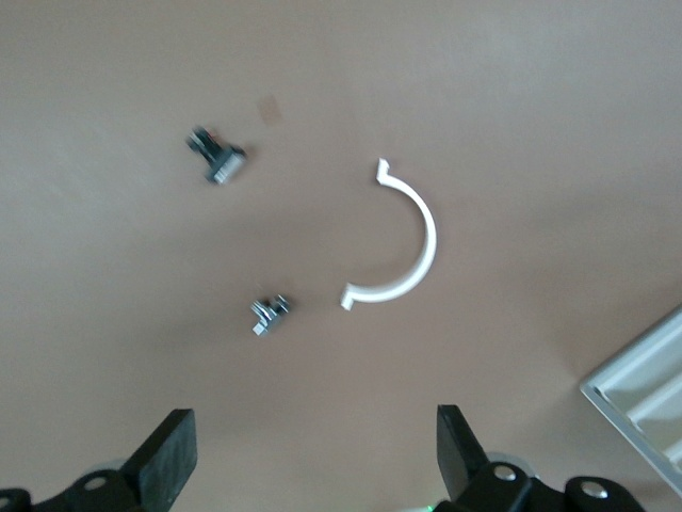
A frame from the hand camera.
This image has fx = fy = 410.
**30 cm: is the spot at (632,348) farther than that from the camera? Write 1 for yes and 0 for no.**
1

**How far into the scene is the spot at (237,197), counting from the camera? Roughly is fine. Answer in a sentence.**
In camera coordinates, the spot at (237,197) has a depth of 53 cm.

**Given 100 cm, is the spot at (126,421) nearer the camera than that? Write 1 for yes and 0 for no.**
1

**Need to know if the spot at (564,125) is further from the camera than the spot at (489,441). Write 1 for yes and 0 for no.**
0

**How far off is the spot at (340,74) from whoever took this picture? Roughly is fine. Answer in a sentence.**
The camera's distance to the spot at (340,74) comes out to 48 cm.

**distance camera the spot at (272,398)
Roughly is fine. Answer in a sentence.**
Along the camera's viewing axis, the spot at (272,398) is 61 cm out.

